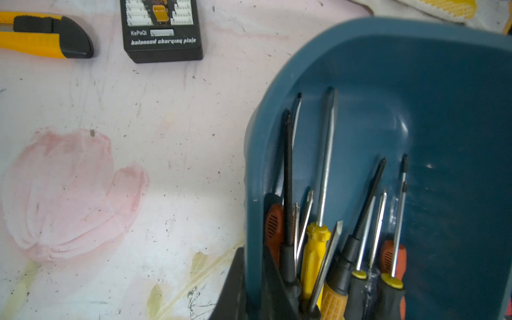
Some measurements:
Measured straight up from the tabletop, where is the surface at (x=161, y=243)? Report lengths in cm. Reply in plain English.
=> Its height is 0.0 cm.
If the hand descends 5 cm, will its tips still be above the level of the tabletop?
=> Yes
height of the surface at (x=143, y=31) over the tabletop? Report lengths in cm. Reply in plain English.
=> It's 1.8 cm up.
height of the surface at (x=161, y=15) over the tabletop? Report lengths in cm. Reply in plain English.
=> It's 1.9 cm up.
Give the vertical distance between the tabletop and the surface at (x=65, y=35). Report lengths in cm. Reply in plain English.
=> Its height is 1.6 cm.
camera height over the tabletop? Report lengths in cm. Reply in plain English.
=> It's 18.2 cm up.
